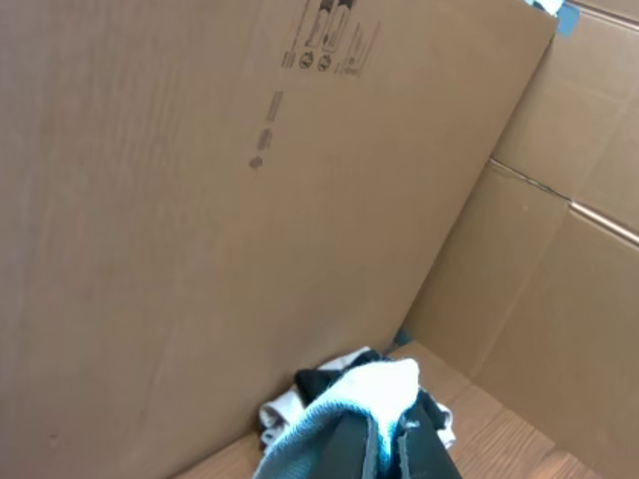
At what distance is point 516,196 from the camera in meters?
0.924

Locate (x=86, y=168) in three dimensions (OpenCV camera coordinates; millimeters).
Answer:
(-157, -48, 360)

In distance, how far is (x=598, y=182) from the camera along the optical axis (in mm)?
816

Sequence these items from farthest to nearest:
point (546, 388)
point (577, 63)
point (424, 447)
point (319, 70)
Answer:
1. point (546, 388)
2. point (577, 63)
3. point (319, 70)
4. point (424, 447)

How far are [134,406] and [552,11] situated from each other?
871 millimetres

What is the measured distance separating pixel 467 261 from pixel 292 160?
63.1 cm

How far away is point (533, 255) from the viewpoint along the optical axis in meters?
0.918

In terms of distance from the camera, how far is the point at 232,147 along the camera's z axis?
1.450 ft

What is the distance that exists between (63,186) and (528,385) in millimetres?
922

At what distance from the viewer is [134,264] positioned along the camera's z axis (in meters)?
0.444

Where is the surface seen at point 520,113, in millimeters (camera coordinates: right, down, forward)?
(378, -237, 892)

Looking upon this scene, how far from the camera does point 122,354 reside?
0.506m

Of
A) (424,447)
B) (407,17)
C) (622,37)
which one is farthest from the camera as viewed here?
(622,37)

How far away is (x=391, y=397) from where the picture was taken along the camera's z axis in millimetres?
87

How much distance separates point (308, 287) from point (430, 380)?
19.87 inches

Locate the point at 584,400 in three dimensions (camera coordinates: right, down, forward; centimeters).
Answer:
(51.2, 31.1, 89.1)

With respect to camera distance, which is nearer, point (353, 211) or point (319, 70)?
point (319, 70)

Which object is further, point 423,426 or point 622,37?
point 622,37

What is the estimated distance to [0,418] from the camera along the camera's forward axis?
446 millimetres

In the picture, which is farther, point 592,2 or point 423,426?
point 592,2

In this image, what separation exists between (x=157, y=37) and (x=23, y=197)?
133 millimetres

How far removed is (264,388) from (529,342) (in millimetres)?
536

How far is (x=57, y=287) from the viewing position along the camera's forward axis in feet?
1.323
